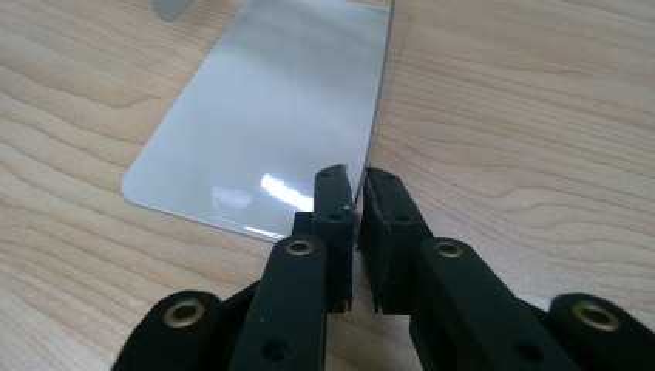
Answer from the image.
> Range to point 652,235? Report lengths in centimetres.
11
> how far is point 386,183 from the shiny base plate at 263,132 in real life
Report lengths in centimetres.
6
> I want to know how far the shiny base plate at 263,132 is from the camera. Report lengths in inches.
5
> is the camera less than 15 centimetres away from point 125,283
yes
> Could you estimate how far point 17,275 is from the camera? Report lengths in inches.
4
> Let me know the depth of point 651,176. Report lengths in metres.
0.12
